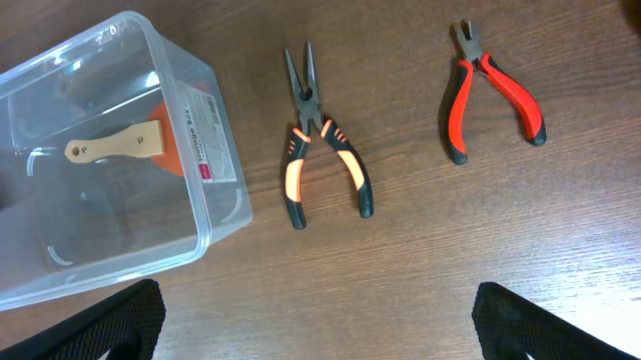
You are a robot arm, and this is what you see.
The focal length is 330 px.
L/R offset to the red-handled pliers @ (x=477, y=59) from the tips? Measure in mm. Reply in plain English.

Measured left/right from the fingertips, the red-handled pliers @ (x=477, y=59) sit 125 mm right.

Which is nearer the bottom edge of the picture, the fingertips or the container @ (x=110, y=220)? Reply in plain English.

The fingertips are closer to the bottom edge than the container @ (x=110, y=220).

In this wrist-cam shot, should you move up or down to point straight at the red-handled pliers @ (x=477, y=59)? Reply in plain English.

To be aimed dead at the red-handled pliers @ (x=477, y=59), I should move in my camera view up.

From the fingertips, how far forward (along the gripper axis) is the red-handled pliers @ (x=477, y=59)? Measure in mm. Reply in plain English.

Measured along the approach axis, the fingertips are short of the red-handled pliers @ (x=477, y=59) by 200 mm.

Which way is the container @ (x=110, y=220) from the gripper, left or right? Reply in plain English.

Aligning the TCP with the container @ (x=110, y=220) requires a shift to the left.

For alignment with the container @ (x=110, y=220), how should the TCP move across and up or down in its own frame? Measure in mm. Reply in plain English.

The in-plane displacement from the gripper axis to the container @ (x=110, y=220) amounts to 237 mm left and 124 mm down.

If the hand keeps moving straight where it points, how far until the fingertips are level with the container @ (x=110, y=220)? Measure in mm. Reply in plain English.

The fingertips would draw level with the container @ (x=110, y=220) after a forward move of 240 mm.

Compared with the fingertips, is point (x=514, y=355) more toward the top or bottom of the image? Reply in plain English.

Point (x=514, y=355) is nearer the bottom of the image than the fingertips.

